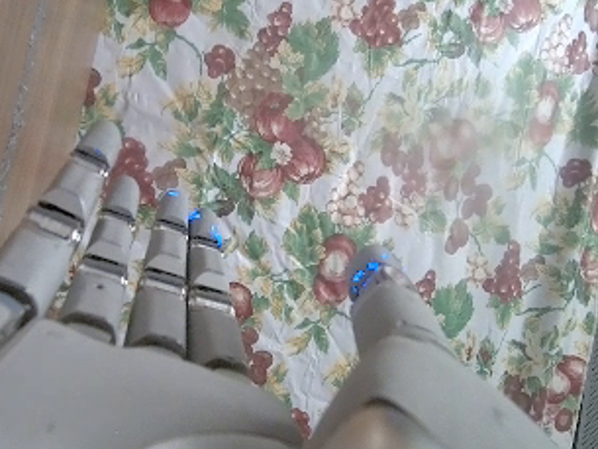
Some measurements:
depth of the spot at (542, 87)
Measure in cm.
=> Close to 78.6 cm.
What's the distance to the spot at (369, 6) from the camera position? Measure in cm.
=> Looks like 67.7 cm.
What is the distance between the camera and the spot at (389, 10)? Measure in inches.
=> That's 27.1 in.
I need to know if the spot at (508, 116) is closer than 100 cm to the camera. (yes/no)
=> yes
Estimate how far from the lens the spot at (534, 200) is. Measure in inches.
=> Roughly 30.9 in.
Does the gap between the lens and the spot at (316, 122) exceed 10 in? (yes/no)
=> yes
